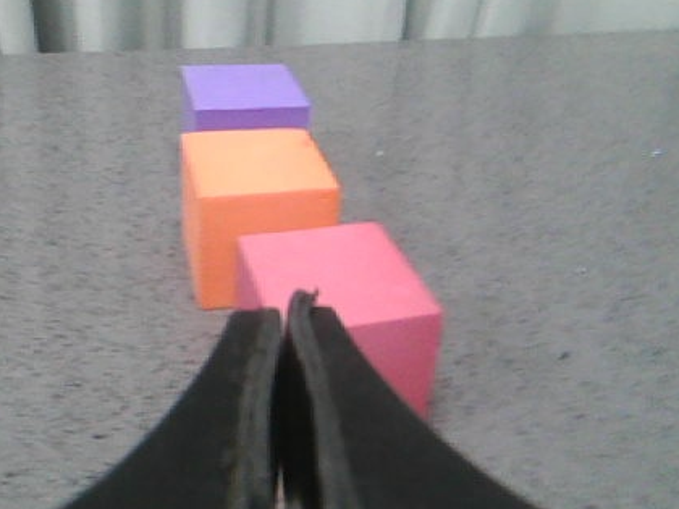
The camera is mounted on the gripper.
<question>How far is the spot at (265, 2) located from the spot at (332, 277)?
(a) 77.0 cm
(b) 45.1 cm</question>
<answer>(b) 45.1 cm</answer>
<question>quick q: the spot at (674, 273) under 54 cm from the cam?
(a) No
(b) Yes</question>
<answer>(b) Yes</answer>
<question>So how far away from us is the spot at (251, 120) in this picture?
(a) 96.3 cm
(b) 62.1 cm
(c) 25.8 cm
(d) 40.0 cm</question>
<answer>(d) 40.0 cm</answer>
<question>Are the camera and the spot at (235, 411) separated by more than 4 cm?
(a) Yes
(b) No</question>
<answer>(a) Yes</answer>
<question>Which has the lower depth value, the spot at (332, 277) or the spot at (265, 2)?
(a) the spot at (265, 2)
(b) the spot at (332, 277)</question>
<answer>(b) the spot at (332, 277)</answer>
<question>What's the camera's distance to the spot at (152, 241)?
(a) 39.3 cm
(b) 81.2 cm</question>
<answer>(a) 39.3 cm</answer>
